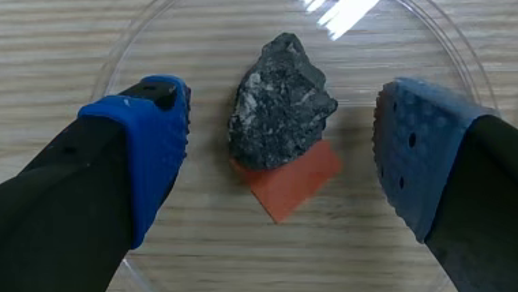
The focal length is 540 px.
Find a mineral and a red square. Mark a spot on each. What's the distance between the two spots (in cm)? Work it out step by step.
Mineral: at (282, 103), depth: about 11.1 cm
Red square: at (289, 183), depth: about 12.6 cm
Difference in the image plane: about 1.9 cm
Depth difference = 12.6 - 11.1 = 1.5 cm
Straight-line distance = sqrt(difference in the image plane^2 + depth difference^2) = sqrt(1.9^2 + 1.5^2) = 2.4 cm
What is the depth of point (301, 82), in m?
0.111
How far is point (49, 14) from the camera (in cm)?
12.9
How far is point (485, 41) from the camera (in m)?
0.130
